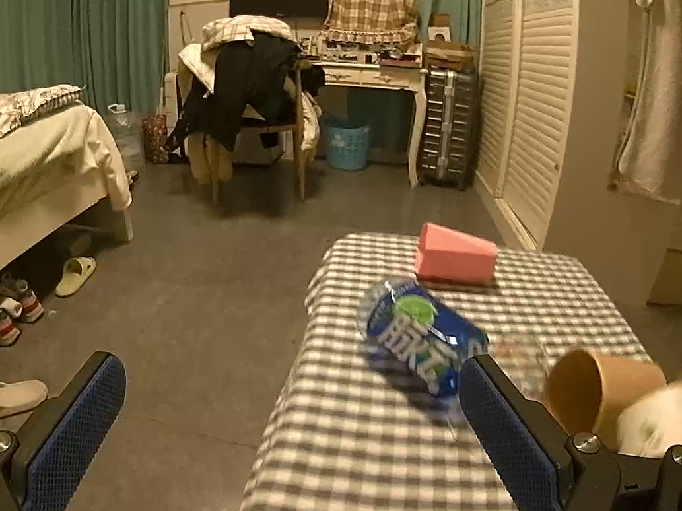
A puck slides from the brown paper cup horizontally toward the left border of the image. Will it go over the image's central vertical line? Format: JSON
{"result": "yes"}
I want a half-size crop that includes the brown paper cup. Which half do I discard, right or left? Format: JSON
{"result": "left"}
